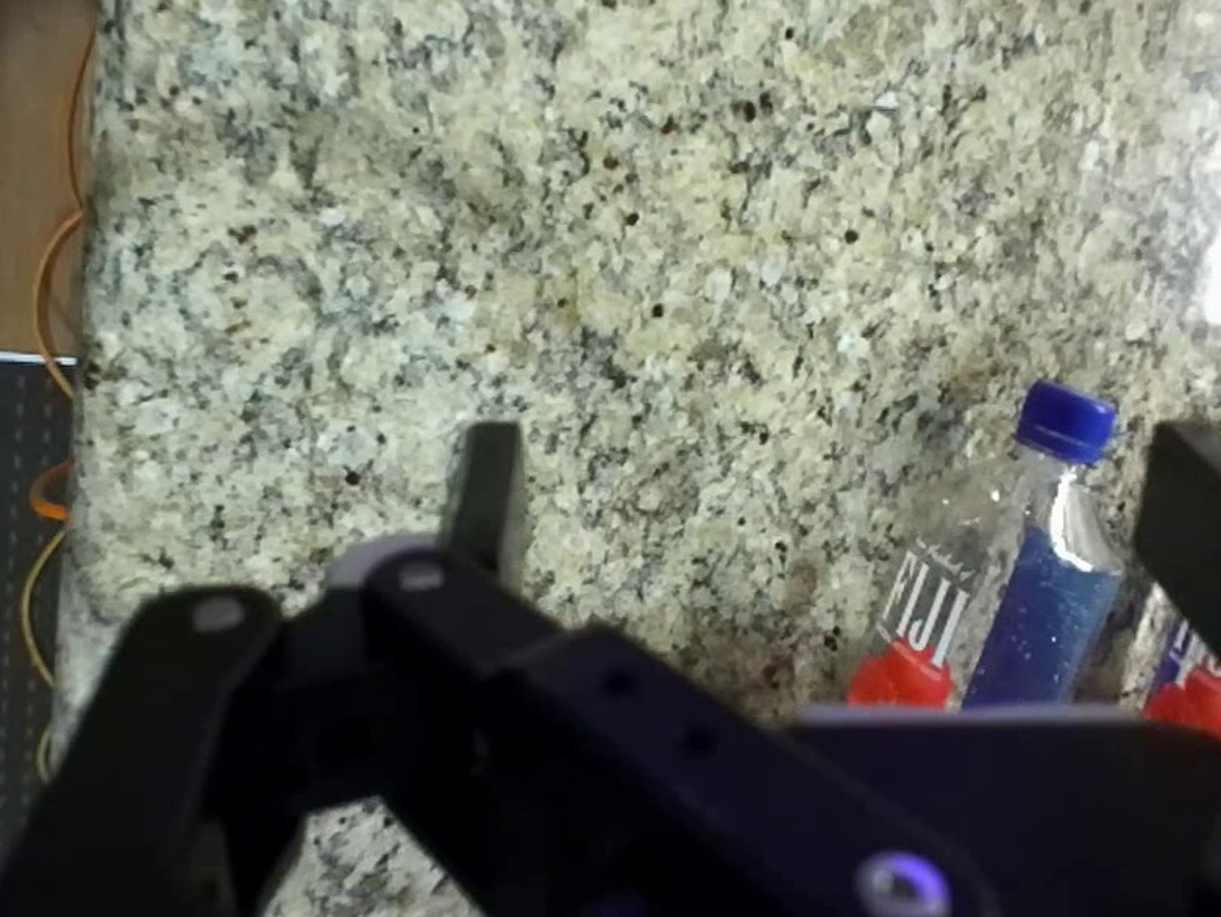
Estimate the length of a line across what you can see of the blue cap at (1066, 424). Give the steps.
True size ≈ 3.1 cm
Opposite edges: (1021, 407), (1109, 440)
Size in the image = √((1109 - 1021)² + (440 - 407)²) = 94 px
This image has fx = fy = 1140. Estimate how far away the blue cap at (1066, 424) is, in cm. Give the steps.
Depth = focal length · true size / size in the image = 1140 · 3.1 / 94 = 37.6 cm
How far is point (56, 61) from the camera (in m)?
1.16
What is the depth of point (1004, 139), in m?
0.41
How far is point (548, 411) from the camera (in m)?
0.39
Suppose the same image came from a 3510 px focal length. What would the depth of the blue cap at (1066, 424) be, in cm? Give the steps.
Depth = focal length · true size / size in the image = 3510 · 3.1 / 94 = 115.8 cm
